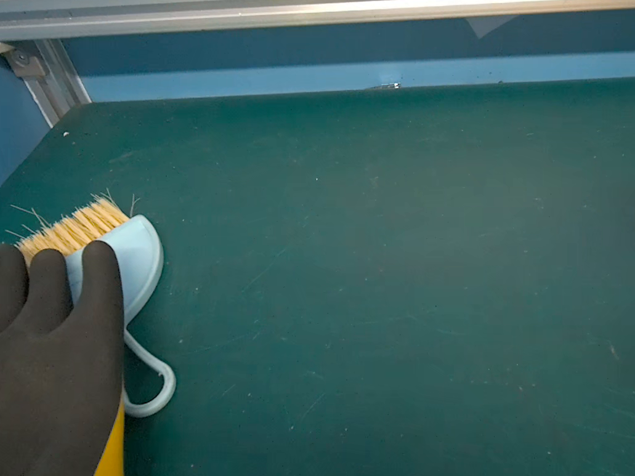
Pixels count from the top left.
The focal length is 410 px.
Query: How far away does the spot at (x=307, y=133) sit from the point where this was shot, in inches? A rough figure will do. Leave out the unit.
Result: 13
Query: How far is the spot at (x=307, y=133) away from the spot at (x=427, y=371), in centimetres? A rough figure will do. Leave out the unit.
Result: 21
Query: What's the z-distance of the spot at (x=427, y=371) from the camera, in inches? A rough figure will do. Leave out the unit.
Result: 7
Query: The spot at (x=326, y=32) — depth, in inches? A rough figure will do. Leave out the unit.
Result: 15
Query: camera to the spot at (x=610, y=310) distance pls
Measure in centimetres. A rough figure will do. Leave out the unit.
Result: 19
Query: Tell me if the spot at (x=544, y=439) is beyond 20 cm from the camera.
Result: no
